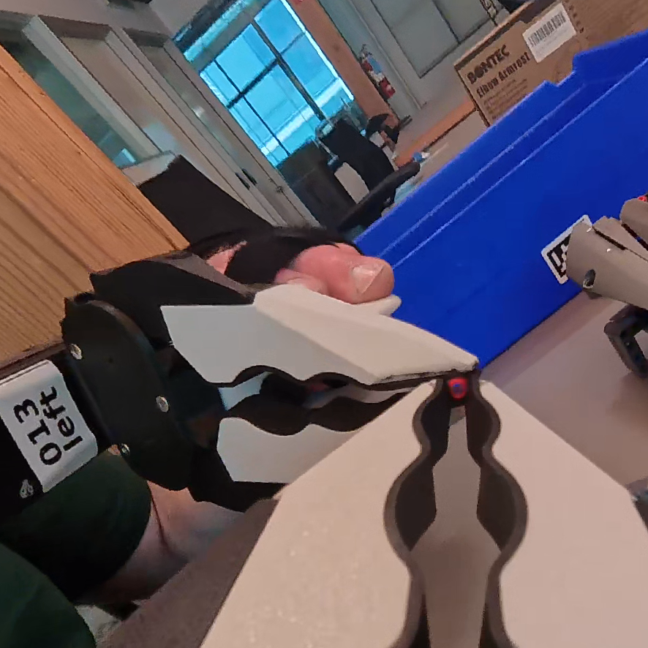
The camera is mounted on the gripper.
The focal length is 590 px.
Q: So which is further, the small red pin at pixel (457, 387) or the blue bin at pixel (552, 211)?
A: The blue bin
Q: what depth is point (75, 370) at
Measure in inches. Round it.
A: About 10 in
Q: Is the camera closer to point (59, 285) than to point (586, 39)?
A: Yes
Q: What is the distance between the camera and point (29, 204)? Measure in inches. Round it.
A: About 24 in
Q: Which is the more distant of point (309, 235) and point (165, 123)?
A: Point (165, 123)
